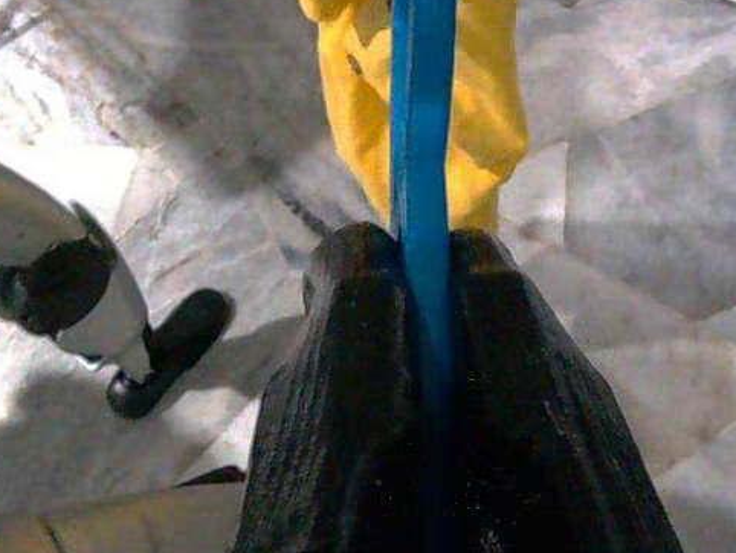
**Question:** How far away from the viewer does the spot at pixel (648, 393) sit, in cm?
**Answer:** Approx. 74.1 cm.

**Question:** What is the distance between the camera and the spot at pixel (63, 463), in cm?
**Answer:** Approx. 74.7 cm.

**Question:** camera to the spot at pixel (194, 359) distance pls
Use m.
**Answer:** Approx. 0.755 m.

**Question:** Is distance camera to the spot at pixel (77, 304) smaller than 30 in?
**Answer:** Yes.

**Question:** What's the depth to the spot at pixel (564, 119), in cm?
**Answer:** Approx. 86.2 cm.

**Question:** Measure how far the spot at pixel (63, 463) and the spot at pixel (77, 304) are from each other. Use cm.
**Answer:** Approx. 37.1 cm.

